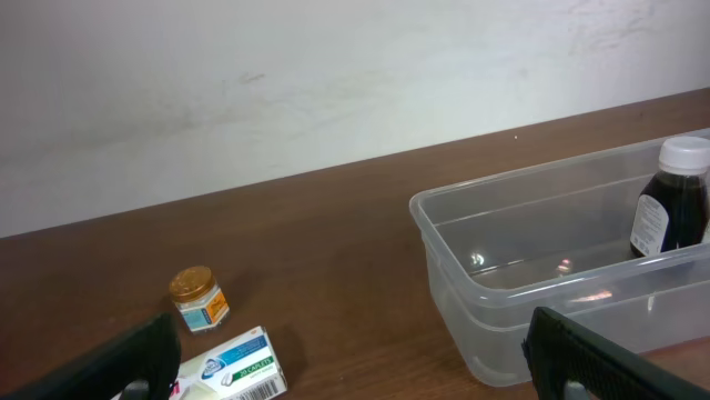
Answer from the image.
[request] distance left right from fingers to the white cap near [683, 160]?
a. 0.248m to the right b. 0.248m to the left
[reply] a
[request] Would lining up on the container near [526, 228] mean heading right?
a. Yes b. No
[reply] a
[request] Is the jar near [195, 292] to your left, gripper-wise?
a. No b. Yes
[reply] b
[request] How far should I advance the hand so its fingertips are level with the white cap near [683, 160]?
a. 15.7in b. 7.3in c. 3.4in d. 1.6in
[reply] b
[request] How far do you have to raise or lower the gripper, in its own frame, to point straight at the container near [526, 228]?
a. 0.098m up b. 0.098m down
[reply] b
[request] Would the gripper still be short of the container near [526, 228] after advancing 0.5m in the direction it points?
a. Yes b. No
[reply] b
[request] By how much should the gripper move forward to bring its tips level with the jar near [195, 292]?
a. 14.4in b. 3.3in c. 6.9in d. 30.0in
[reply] c
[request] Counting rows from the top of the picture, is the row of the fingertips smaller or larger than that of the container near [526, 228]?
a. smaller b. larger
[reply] b
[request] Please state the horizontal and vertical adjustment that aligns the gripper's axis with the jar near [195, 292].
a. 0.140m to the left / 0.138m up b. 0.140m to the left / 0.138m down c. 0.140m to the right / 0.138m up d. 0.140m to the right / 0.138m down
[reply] b
